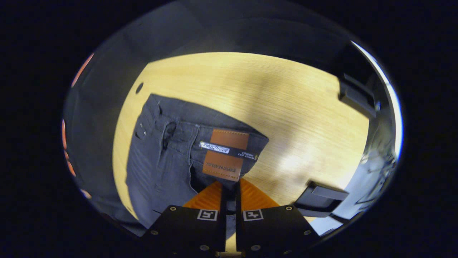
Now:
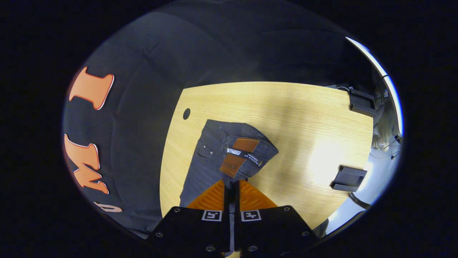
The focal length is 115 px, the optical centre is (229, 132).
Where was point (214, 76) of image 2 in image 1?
[184, 52]
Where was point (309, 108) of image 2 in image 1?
[277, 85]
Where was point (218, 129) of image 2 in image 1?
[156, 104]
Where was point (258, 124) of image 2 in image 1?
[199, 100]
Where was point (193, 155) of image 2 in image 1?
[132, 135]
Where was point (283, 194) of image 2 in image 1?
hidden
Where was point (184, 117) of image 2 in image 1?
[136, 92]
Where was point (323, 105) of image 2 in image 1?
[299, 85]
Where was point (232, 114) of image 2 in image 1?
[175, 87]
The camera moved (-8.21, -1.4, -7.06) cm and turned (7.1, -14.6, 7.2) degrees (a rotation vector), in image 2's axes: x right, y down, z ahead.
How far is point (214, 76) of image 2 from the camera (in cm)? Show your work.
In image 1: (184, 52)
Lens distortion: too large to triangulate
Depth: about 63.4 cm
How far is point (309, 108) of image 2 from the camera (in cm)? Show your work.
In image 1: (277, 85)
Lens distortion: too large to triangulate
Depth: about 21.6 cm
